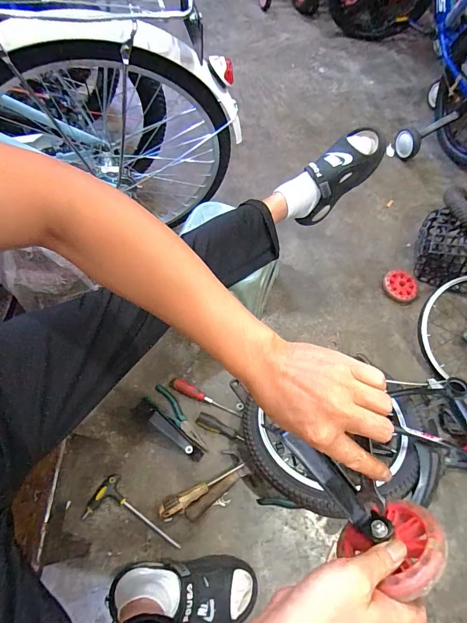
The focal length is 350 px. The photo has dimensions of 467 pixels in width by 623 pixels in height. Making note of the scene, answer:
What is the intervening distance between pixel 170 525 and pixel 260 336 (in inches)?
24.41

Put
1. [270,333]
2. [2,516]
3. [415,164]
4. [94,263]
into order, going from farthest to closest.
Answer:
[415,164] > [2,516] > [270,333] > [94,263]

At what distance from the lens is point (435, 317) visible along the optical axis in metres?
1.001

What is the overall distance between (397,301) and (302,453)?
0.779 m

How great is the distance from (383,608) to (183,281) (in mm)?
320

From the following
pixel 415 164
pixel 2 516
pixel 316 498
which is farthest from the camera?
pixel 415 164

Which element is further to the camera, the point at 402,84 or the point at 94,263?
the point at 402,84

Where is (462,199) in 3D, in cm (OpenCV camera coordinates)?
(66.6, -32.7, 102.7)

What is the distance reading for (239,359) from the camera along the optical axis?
0.335 m

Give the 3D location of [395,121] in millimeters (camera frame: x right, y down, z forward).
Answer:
(678, -796, 1478)

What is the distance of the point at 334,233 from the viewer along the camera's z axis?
1.168 meters

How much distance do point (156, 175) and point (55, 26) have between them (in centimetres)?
41.5

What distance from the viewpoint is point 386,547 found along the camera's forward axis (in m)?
0.329

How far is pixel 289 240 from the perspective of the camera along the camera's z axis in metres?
1.133

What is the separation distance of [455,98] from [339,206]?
568mm

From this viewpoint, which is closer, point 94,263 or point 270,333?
point 94,263

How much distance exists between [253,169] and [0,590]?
128.2cm

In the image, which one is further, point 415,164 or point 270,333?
point 415,164

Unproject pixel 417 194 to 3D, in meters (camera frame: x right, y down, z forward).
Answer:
(0.667, -0.422, 1.277)

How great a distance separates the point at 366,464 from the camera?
32.1 centimetres

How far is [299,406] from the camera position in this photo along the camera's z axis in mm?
311

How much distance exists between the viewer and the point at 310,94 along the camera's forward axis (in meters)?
1.501

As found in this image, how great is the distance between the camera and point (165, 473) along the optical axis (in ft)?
2.617
